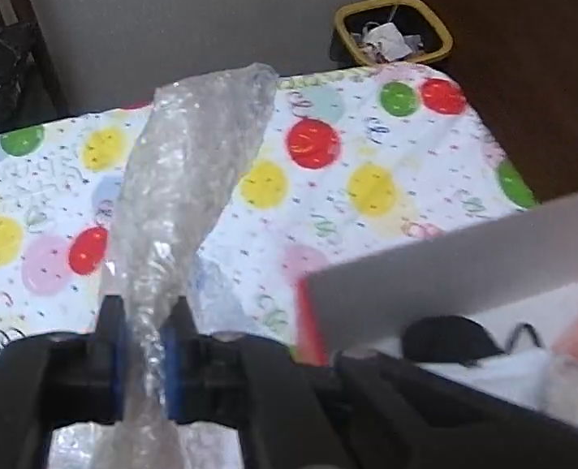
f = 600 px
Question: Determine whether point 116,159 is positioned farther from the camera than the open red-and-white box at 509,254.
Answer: yes

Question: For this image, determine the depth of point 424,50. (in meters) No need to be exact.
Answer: About 1.28 meters.

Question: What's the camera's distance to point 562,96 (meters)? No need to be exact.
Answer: Maybe 1.49 meters.

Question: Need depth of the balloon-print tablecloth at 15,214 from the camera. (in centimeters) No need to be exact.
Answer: That's 44 centimeters.

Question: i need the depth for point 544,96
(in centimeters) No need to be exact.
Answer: Approximately 149 centimeters.

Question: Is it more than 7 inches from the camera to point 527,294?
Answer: yes

